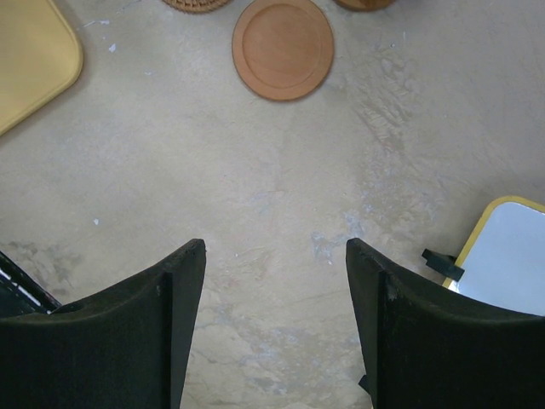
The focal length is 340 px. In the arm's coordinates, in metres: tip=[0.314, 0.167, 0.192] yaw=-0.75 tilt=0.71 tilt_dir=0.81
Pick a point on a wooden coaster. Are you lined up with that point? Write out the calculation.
Wooden coaster: at (283, 37)
Going straight down, the gripper lands at: (275, 191)
Offset right in the picture ≈ 0.008 m
Offset up in the picture ≈ 0.138 m
Picture right, in the arm's axes = (cos(yaw), sin(yaw)) = (cos(-0.75), sin(-0.75)) = (0.732, -0.682)
Picture up, in the arm's axes = (-sin(yaw), cos(yaw)) = (0.682, 0.732)
Move = offset right × picture right + offset up × picture up = 0.008 × (0.732, -0.682) + 0.138 × (0.682, 0.732) = (0.100, 0.096) m
New position = tip + move = (0.314, 0.167) + (0.100, 0.096) = (0.414, 0.263) m
Distance to move = √(0.100² + 0.096²) = 0.139 m
Lined up (within 0.02 m)? 0.139 ≥ 0.02, so no
